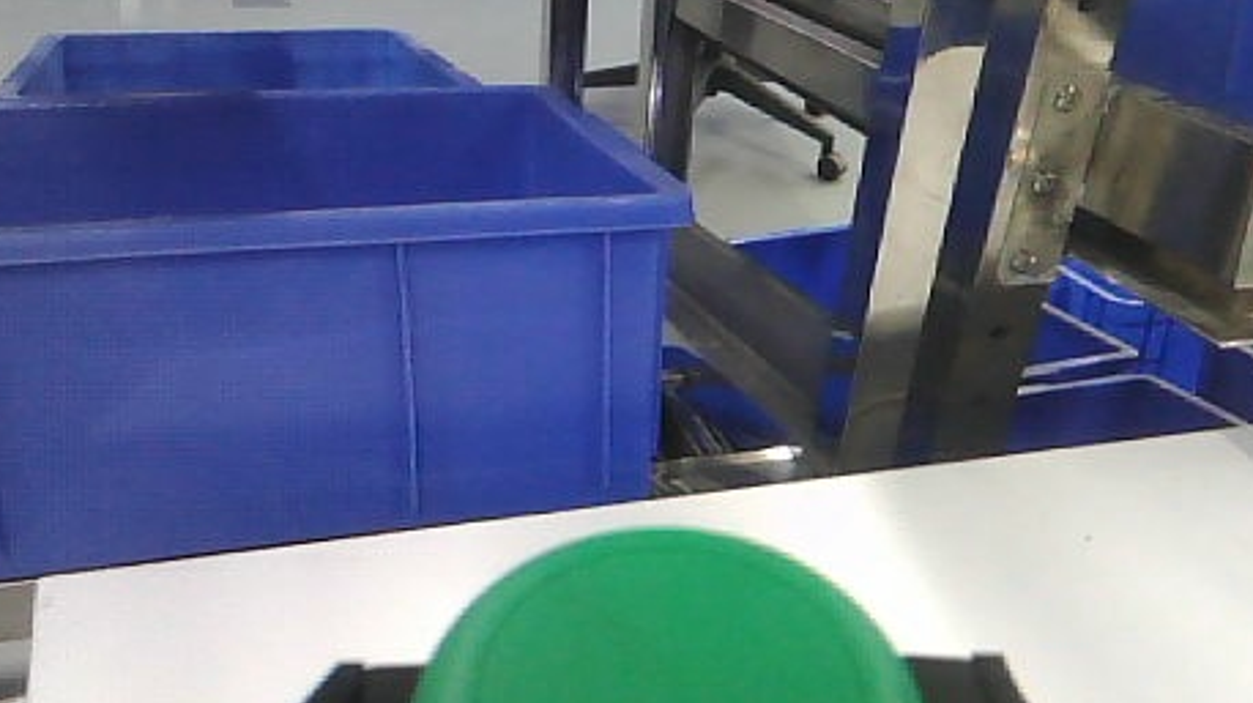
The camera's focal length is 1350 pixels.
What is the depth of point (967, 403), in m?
0.825
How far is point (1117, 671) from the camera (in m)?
0.579
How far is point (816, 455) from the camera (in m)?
0.805
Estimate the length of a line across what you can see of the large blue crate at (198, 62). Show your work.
Real span ≈ 33.3 cm
Opposite edges: (17, 65), (441, 58)
Span in the image = √((441 − 17)² + (65 − 58)²) = 424 px
